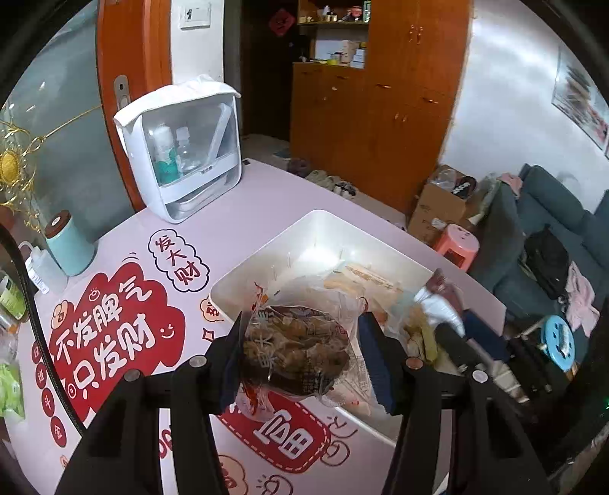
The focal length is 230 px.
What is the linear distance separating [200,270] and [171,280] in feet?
0.206

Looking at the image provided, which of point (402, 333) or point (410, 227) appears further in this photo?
point (410, 227)

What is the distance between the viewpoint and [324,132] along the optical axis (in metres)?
1.877

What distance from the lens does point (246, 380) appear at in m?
0.088

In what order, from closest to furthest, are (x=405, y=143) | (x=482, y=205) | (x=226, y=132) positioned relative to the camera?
1. (x=226, y=132)
2. (x=482, y=205)
3. (x=405, y=143)

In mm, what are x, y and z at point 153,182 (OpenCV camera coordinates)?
(-306, -156, 392)

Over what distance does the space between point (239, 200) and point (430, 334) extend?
20.48 inches

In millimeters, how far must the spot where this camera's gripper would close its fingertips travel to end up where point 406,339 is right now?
223

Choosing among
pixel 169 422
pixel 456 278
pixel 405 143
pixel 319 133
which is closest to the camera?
pixel 169 422

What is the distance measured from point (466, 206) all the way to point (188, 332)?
163.4 cm

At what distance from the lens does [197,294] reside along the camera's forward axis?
385 mm

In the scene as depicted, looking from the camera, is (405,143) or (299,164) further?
(299,164)

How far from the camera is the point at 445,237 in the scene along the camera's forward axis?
4.202 ft

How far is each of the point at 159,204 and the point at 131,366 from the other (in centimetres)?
33.9

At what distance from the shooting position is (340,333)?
0.101 m

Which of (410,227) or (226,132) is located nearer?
(226,132)

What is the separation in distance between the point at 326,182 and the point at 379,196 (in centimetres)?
48.1

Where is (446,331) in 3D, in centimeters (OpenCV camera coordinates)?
(10.4, 5.3, 14.1)

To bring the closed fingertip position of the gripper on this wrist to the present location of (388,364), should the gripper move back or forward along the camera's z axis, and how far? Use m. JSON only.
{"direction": "back", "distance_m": 0.062}

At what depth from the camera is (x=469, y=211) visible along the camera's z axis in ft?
4.390

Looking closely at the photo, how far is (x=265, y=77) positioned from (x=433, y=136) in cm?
221.9

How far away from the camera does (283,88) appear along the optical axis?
7.470ft

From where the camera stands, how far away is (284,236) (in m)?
0.373

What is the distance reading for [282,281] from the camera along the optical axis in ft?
1.342

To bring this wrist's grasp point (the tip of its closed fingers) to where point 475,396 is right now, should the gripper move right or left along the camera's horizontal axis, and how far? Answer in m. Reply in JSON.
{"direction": "right", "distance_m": 0.054}

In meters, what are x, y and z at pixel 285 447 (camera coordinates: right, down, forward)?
(-0.022, 0.246, 0.231)

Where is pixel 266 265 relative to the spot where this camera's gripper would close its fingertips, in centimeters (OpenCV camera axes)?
(-5.7, -2.4, 23.8)
